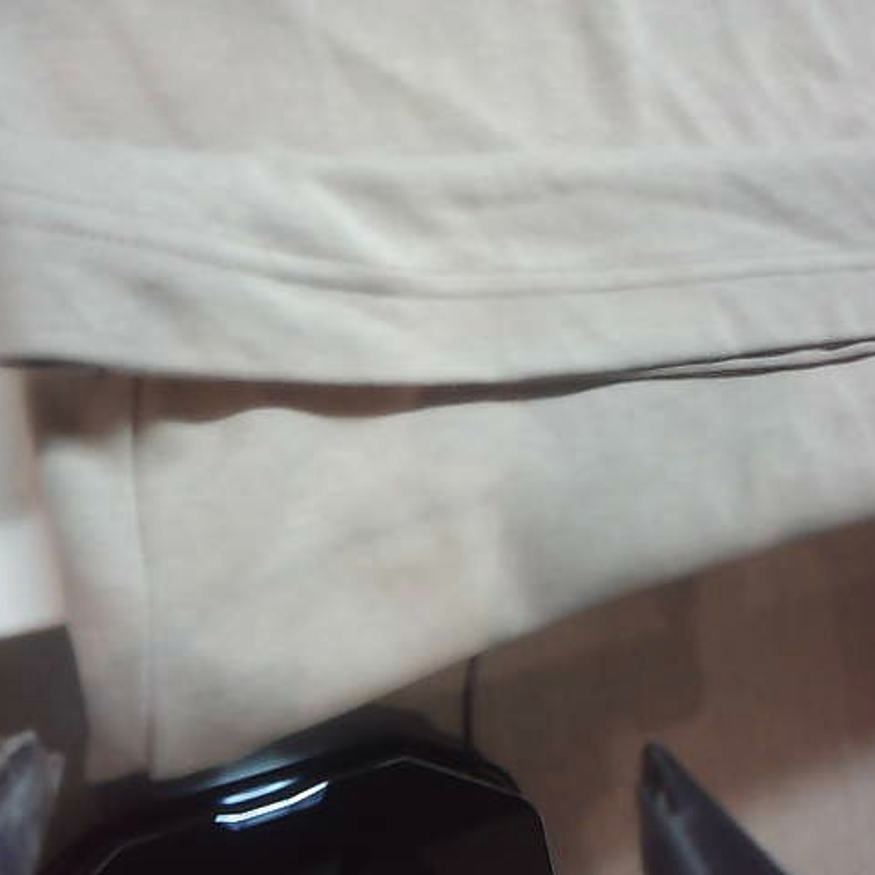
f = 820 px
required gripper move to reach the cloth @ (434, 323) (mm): right: 12; up: 15; forward: 104
